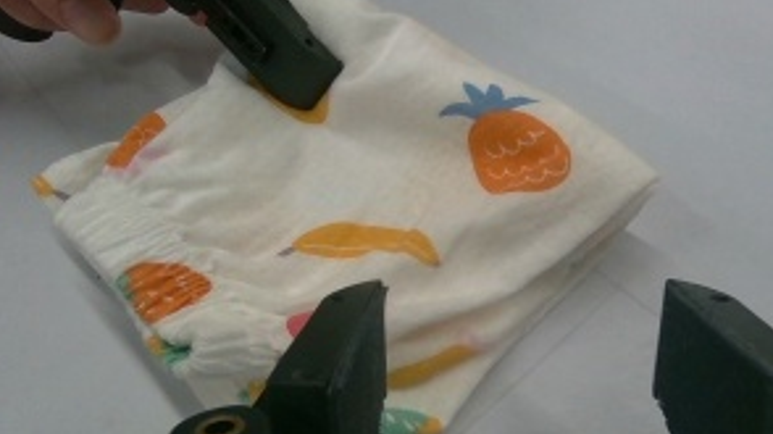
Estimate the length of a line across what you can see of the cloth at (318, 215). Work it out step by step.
Physical size ~ 12.8 cm
Endpoints: (175, 375), (465, 52)
Size in the image = sqrt((465 - 175)**2 + (375 - 52)**2) = 434 px
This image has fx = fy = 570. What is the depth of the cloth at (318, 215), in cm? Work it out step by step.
Depth = focal length * physical size / size in the image = 570 * 12.8 / 434 = 16.8 cm
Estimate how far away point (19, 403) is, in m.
0.167
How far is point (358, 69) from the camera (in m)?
0.180
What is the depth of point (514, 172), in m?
0.158
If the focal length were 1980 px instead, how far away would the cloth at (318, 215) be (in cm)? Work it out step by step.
Depth = focal length * physical size / size in the image = 1980 * 12.8 / 434 = 58.4 cm
